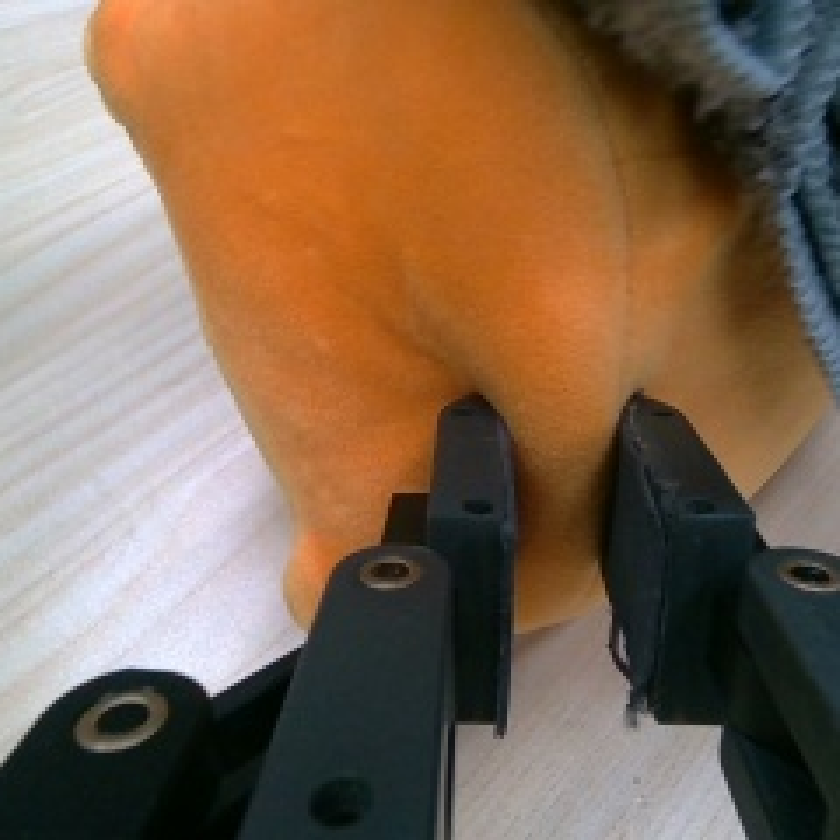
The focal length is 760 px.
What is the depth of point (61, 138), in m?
0.24
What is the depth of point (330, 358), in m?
0.10
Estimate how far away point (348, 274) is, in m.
0.10
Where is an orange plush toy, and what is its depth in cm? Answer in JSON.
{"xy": [467, 225], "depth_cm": 10.2}
